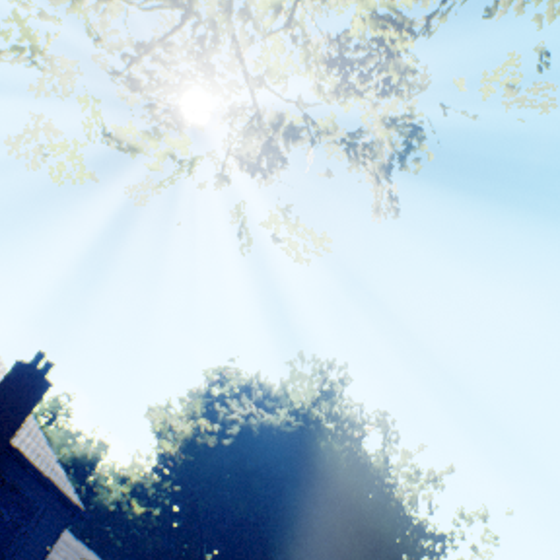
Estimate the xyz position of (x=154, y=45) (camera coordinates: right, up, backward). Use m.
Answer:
(-1.41, 2.78, -7.65)

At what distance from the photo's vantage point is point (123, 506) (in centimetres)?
6439

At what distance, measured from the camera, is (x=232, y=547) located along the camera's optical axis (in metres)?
52.4

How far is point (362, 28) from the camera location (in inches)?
248

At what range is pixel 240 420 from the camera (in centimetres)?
4909

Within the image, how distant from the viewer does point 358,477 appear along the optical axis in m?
52.1

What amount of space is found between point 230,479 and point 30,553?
31.8 meters

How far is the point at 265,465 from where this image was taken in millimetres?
48757

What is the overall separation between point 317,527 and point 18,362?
35146 mm

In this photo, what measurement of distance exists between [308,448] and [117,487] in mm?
27157

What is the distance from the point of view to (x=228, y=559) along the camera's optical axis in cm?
5164

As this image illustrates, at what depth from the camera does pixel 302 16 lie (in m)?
6.13

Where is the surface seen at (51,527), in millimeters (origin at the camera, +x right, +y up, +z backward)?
(-6719, -7553, -19915)

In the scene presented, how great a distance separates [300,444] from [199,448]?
887 centimetres

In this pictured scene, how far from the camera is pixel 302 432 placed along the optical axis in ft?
169

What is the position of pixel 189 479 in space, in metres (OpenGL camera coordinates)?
(-7.32, -17.37, -55.41)
